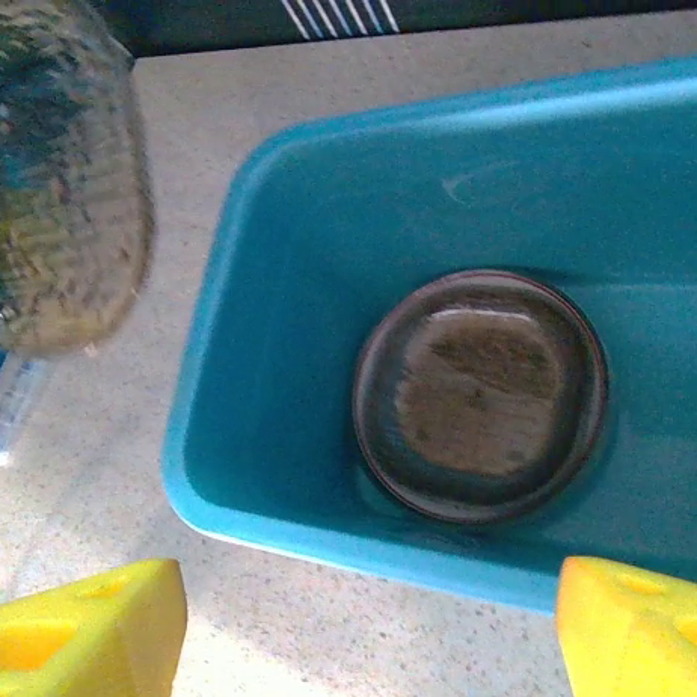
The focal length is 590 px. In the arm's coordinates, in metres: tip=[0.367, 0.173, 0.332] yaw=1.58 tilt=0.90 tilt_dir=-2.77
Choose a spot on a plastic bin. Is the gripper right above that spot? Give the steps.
Plastic bin: pixel (669, 192)
Spot straight below the gripper: (530, 589)
Offset right in the picture ≈ 0.080 m
Offset up in the picture ≈ 0.191 m
Picture right, in the arm's axes = (cos(yaw), sin(yaw)) = (cos(1.58), sin(1.58)) = (-0.009, 1.000)
Picture up, in the arm's axes = (-sin(yaw), cos(yaw)) = (-1.000, -0.009)
Move = offset right * picture right + offset up * picture up = 0.080 * (-0.009, 1.000) + 0.191 * (-1.000, -0.009) = (-0.192, 0.078) m
New position = tip + move = (0.367, 0.173) + (-0.192, 0.078) = (0.175, 0.251) m
Length of the move = sqrt((-0.192)^2 + 0.078^2) = 0.207 m
Lined up (within 0.02 m)? 0.207 >= 0.02, so no
